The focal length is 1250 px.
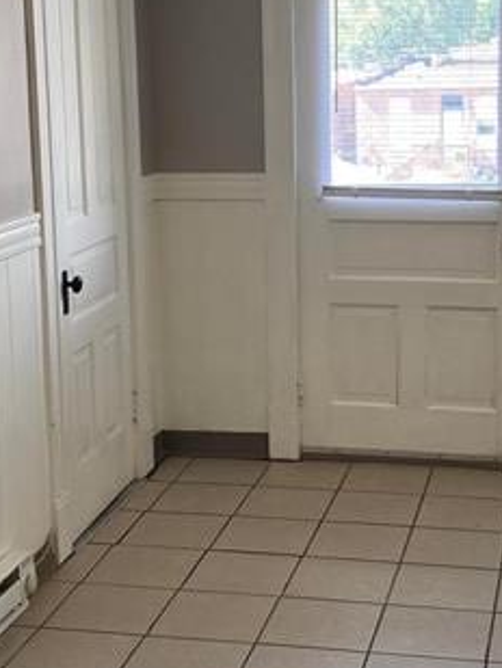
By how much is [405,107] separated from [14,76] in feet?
4.86

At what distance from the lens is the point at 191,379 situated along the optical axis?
481cm

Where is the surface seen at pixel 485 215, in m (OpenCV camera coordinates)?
(0.83, -0.42, 4.35)

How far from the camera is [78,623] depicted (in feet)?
11.5

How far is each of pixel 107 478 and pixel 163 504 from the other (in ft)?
0.71

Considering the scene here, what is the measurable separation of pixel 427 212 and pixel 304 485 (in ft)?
3.50

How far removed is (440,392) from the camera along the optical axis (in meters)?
4.57

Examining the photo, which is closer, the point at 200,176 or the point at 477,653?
the point at 477,653

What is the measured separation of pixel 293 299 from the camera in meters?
4.63

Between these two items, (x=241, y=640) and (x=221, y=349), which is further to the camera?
(x=221, y=349)

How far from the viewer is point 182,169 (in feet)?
15.2

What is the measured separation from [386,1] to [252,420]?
1638 mm

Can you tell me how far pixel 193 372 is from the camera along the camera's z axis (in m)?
4.81

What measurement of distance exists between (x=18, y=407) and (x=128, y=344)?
92cm

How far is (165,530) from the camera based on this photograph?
414cm

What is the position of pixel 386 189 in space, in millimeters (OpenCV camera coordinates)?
(483, -518, 4420)

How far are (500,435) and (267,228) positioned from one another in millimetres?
1138

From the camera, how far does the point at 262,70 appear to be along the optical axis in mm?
4448

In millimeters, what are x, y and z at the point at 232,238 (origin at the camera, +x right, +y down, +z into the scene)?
(-67, -356, 4634)

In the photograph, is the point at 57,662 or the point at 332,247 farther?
the point at 332,247

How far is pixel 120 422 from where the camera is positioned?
4.44 m
